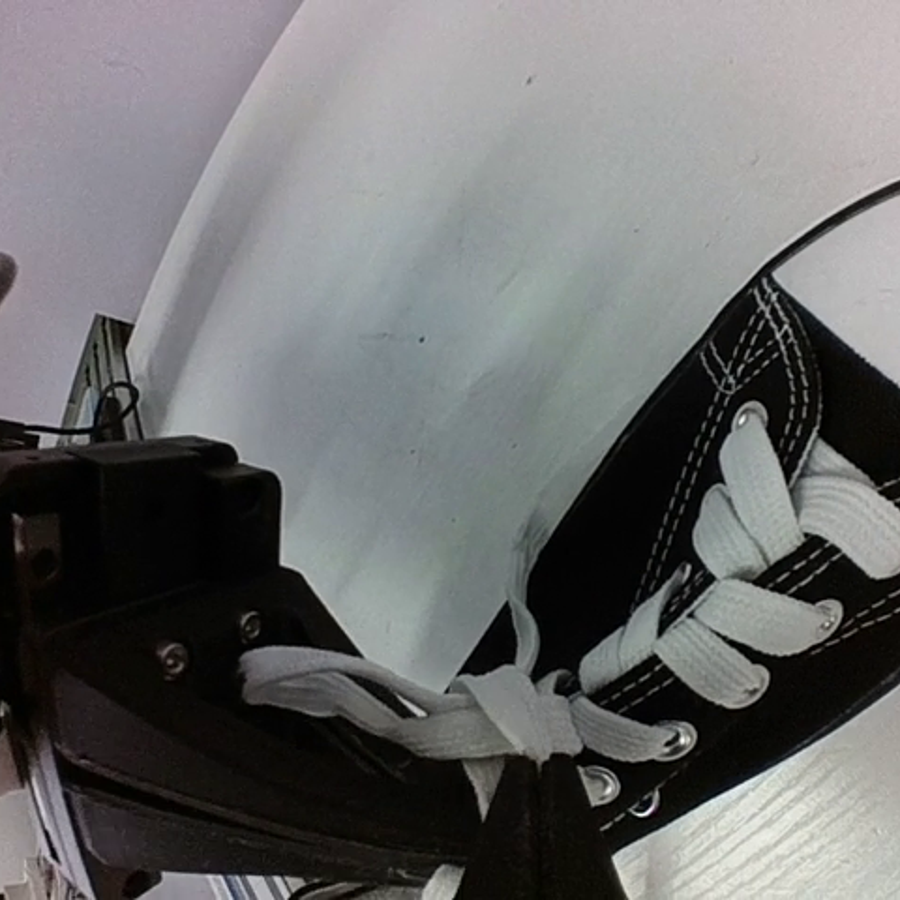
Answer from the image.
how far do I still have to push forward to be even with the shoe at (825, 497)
about 2.3 centimeters
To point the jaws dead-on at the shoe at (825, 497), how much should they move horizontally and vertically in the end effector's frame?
4.3 centimeters right, 3.7 centimeters up
